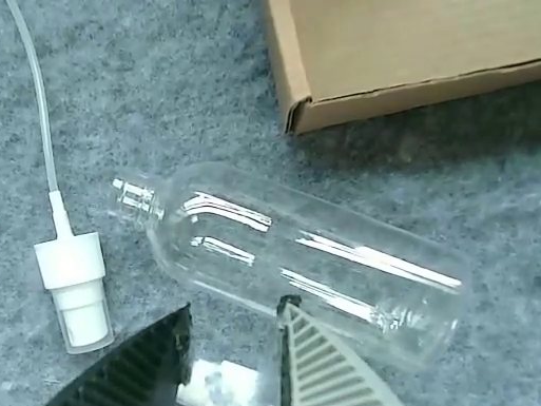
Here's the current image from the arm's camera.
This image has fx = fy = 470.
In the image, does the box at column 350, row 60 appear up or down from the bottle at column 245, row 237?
up
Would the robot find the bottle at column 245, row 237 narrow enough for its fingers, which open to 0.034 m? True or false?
false
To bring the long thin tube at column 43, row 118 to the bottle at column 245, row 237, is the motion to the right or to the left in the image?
right
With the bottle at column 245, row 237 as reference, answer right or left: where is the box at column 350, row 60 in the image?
right
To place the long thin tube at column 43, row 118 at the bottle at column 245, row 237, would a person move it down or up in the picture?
down
